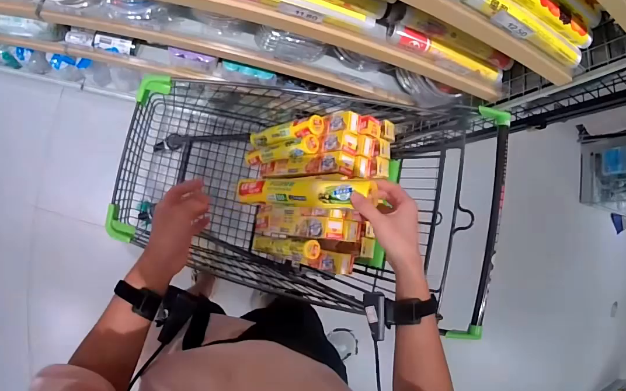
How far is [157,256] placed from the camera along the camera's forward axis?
16.86 inches

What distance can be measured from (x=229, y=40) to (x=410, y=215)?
0.63m

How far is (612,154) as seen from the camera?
1804 mm

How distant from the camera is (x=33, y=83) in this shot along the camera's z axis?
114.4 cm

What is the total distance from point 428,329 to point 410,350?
3.8 centimetres

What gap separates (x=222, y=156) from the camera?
1.02m

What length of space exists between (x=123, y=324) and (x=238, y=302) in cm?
112.9

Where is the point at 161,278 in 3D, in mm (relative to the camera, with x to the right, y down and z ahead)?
(-194, 111, 429)

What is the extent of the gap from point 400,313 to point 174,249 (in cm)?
31.6

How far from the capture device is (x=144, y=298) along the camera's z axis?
15.94 inches

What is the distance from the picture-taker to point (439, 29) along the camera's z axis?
26.09 inches

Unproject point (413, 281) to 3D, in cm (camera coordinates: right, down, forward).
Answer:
(13.6, 12.0, 47.1)

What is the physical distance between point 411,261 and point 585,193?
2.41 m

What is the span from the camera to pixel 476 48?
2.296ft

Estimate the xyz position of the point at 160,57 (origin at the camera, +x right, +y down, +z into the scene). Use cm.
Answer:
(-49.5, -43.1, 102.3)

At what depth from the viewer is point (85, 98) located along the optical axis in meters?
1.49

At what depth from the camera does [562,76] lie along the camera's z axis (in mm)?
601
